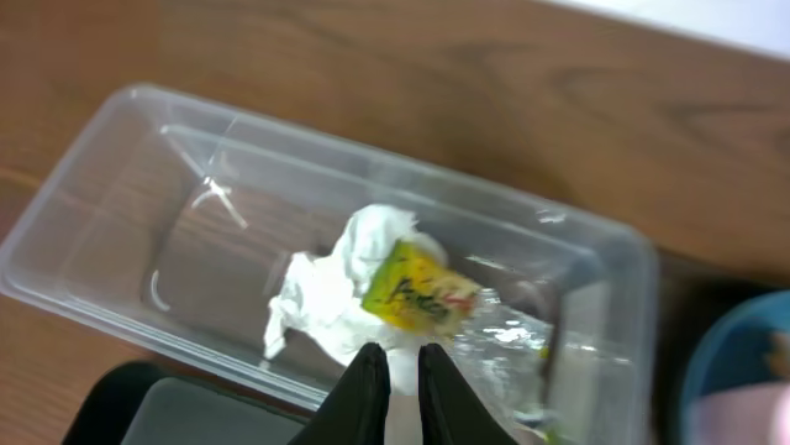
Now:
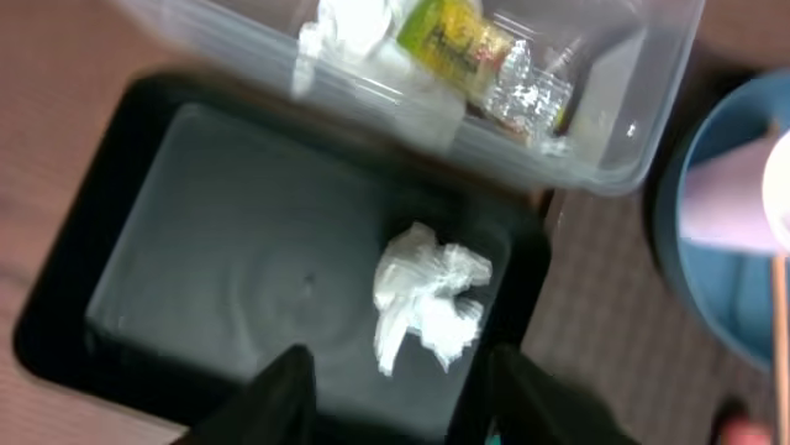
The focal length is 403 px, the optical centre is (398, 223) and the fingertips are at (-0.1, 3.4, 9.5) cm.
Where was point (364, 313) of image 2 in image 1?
out of view
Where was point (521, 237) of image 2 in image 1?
out of view
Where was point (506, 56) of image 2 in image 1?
[475, 302]
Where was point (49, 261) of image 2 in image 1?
out of view
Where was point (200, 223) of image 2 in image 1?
out of view
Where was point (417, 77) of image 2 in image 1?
[385, 335]
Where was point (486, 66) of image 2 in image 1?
[457, 312]
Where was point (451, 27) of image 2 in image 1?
[417, 281]
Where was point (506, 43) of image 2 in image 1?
[474, 290]
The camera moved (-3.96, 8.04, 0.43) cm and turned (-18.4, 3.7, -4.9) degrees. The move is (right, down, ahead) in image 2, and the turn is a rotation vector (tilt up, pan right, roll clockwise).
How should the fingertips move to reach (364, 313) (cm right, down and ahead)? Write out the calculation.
Match in image 1: out of view, so can't triangulate
Depth by eye ≈ 27.1 cm
Right of the camera = (x − centre x) × depth ÷ focal length = (364 − 398) × 27.1 ÷ 403 = -2.3 cm
Down from the camera = (y − centre y) × depth ÷ focal length = (313 − 223) × 27.1 ÷ 403 = 6.1 cm
Offset = (right, down, depth) − fingertips = (-2.3, 6.1, 27.1) − (-0.1, 3.4, 9.5) = (-2.2, 2.7, 17.6) cm
If I closed now, would that point be between the fingertips? no
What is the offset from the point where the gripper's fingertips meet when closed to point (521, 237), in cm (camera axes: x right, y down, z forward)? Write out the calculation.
Match in image 1: out of view, so can't triangulate
Depth by eye ≈ 27.9 cm
Right of the camera = (x − centre x) × depth ÷ focal length = (521 − 398) × 27.9 ÷ 403 = 8.5 cm
Down from the camera = (y − centre y) × depth ÷ focal length = (237 − 223) × 27.9 ÷ 403 = 1.0 cm
Offset = (right, down, depth) − fingertips = (8.5, 1.0, 27.9) − (-0.1, 3.4, 9.5) = (8.6, -2.4, 18.4) cm
If I closed now, would that point be between the fingertips? no
